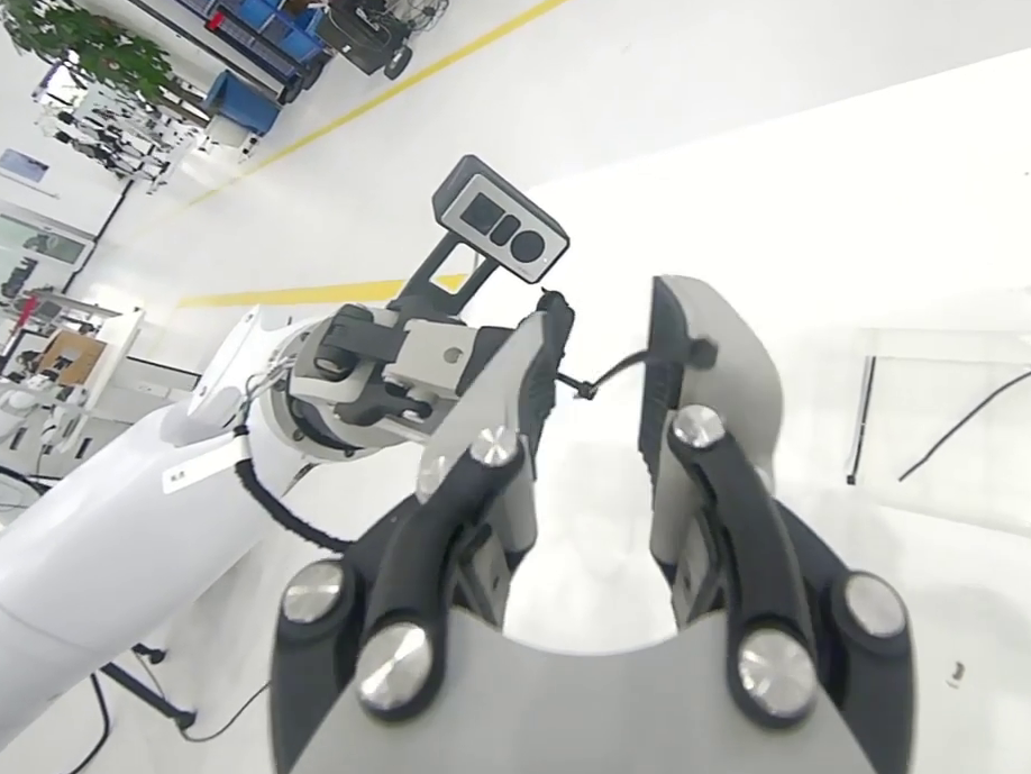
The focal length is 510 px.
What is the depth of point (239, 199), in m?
4.361
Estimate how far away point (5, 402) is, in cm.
186.0
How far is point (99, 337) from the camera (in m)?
2.241
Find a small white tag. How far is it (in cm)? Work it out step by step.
Pixel: (190, 473)
Edge pixels: (163, 484), (239, 450)
Apparent size = √((239 − 163)² + (484 − 450)²) = 83 px
Actual size ≈ 3.4 cm
Depth = focal length × actual size ÷ apparent size = 510 × 3.4 ÷ 83 = 20.9 cm
